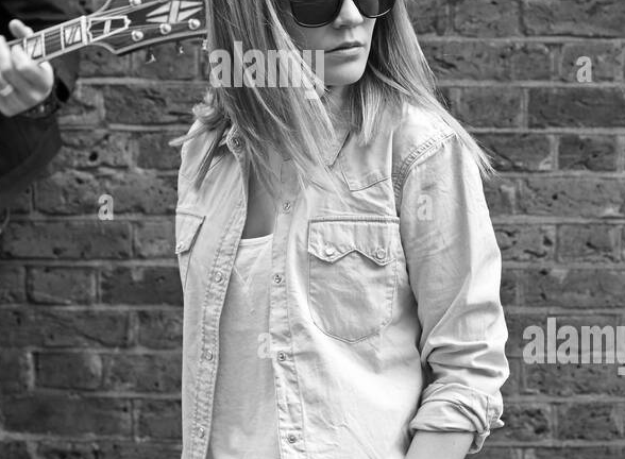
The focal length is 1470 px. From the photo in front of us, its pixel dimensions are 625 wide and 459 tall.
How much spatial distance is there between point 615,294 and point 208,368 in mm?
1923

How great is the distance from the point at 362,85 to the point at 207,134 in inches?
12.0

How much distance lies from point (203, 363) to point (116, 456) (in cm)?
180

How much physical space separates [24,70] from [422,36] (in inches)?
46.8

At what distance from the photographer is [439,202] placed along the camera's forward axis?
89.8 inches

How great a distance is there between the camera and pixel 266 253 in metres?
2.34

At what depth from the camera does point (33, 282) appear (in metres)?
4.01

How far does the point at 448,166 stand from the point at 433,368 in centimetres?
31

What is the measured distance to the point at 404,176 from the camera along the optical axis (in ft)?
7.57

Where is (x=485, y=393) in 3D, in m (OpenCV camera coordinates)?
(0.26, 0.24, 2.22)

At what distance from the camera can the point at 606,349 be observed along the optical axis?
157 inches

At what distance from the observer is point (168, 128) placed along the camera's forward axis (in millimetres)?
3967

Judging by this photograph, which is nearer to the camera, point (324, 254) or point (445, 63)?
point (324, 254)

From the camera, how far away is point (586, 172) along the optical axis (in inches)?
156

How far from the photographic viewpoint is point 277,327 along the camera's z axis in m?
2.28

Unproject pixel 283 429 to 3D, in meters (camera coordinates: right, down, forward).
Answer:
(-0.04, 0.30, 2.25)

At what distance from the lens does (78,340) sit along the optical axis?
4020mm

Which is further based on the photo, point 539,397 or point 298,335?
point 539,397

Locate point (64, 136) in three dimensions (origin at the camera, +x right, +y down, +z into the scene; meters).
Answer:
(-0.67, -0.25, 3.97)

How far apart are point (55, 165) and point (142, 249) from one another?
1.08 ft
